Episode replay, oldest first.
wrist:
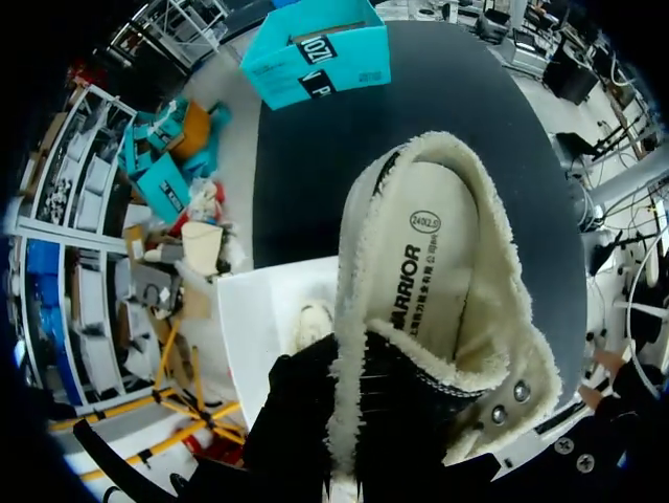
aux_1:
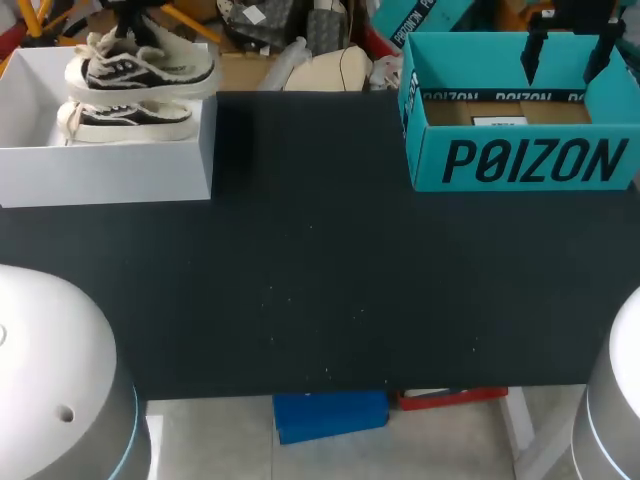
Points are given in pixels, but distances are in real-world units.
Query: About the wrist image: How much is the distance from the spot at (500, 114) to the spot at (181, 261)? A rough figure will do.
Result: 160 centimeters
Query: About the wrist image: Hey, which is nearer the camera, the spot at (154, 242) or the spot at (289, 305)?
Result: the spot at (289, 305)
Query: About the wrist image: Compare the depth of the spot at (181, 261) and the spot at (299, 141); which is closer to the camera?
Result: the spot at (299, 141)
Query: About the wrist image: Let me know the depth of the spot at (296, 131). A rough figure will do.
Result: 40 centimeters
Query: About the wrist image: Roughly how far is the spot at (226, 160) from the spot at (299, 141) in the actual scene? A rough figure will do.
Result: 119 centimeters
